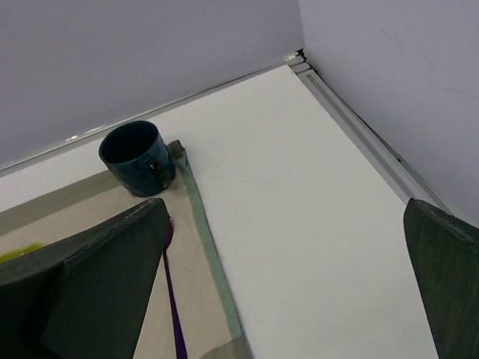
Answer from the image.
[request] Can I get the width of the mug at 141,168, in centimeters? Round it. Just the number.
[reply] 8
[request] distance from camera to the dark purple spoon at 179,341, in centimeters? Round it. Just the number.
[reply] 44
